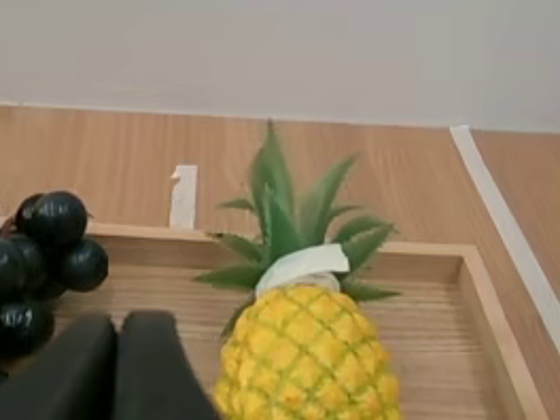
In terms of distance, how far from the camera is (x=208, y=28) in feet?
1.534

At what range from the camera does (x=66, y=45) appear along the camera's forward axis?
468 millimetres

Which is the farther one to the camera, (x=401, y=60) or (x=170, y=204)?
(x=401, y=60)

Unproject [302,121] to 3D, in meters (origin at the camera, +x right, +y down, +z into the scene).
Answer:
(0.013, -0.054, 0.502)

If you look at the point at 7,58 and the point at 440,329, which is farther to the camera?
the point at 7,58

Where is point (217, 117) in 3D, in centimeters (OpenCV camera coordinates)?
(-3.8, -5.7, 49.8)

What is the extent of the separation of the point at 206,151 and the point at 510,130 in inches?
7.50

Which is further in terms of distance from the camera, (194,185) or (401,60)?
(401,60)

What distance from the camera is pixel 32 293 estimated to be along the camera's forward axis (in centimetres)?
29.1

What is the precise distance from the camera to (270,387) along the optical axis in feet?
0.790

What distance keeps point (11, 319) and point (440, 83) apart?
12.33 inches

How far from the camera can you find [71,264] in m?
0.306

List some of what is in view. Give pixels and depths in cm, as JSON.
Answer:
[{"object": "small yellow pineapple", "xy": [304, 385], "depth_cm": 23.9}]

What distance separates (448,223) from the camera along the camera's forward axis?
426 millimetres

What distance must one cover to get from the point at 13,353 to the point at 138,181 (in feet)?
0.566

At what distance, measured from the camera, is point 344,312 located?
0.261 metres

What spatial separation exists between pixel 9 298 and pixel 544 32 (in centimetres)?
34.8

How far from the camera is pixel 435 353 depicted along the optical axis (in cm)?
33.4
